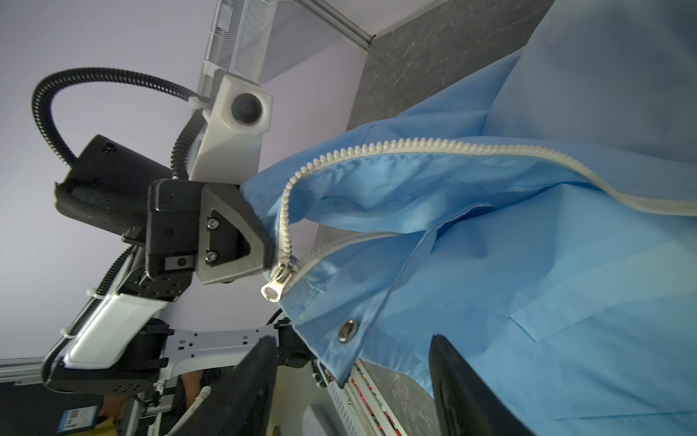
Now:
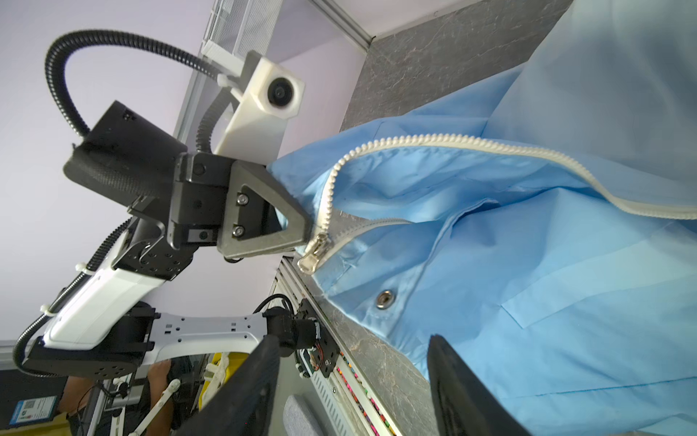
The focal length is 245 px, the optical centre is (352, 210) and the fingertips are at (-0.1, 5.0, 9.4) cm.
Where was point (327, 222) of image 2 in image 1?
[287, 245]
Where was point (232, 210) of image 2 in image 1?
[204, 236]
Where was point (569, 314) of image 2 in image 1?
[591, 326]
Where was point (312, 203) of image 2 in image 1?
[274, 225]
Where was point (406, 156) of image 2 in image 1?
[372, 166]
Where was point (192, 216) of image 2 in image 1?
[165, 245]
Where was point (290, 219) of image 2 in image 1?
[252, 243]
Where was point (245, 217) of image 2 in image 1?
[218, 241]
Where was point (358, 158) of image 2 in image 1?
[314, 174]
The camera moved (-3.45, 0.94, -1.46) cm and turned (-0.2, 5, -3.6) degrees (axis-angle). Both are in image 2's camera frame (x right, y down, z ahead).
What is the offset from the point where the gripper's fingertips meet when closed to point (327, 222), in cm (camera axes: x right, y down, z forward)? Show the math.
Same point in image 1: (287, 245)
Lens distortion: small
Without the rotation = (287, 245) rotated by (0.2, -5, 3.6) degrees = (261, 240)
Parallax in x = 261 − 327 = -66 px
Pixels from centre = 261 − 352 = -91 px
Depth = (focal length × move right − pixels from centre × move ahead) / parallax = (245 × (-3.45) − (-91) × (-1.46)) / (-66) = (-845.25 − 132.86) / (-66) = -978.11 / (-66) = 14.8 cm
Right of the camera = (x − centre x) × depth / focal length = (327 − 352) × 14.8 / 245 = -1.5 cm
Down from the camera = (y − centre y) × depth / focal length = (222 − 210) × 14.8 / 245 = 0.7 cm
From the fingertips = (right, down, depth) − fingertips = (-1.5, 0.7, 14.8) − (-0.1, 5.0, 9.4) = (-1.4, -4.3, 5.4) cm
Between the fingers? no
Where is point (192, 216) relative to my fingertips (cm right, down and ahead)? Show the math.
Same point in image 1: (165, 245)
Lens distortion: small
Without the rotation = (165, 245) rotated by (0.2, -5, 3.6) degrees = (127, 233)
Parallax in x = 127 − 192 = -65 px
Pixels from centre = 127 − 352 = -225 px
Depth = (focal length × move right − pixels from centre × move ahead) / parallax = (245 × (-3.45) − (-225) × (-1.46)) / (-65) = (-845.25 − 328.5) / (-65) = -1173.75 / (-65) = 18.1 cm
Right of the camera ≈ -12.0 cm
Down from the camera ≈ 0.4 cm
From the fingertips = (right, down, depth) − fingertips = (-12.0, 0.4, 18.1) − (-0.1, 5.0, 9.4) = (-11.9, -4.6, 8.7) cm
Between the fingers? no
